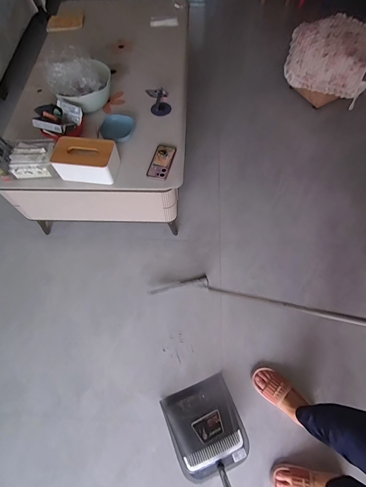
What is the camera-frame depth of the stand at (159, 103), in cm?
113.2
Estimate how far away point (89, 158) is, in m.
0.909
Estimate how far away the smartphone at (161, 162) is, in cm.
101.2
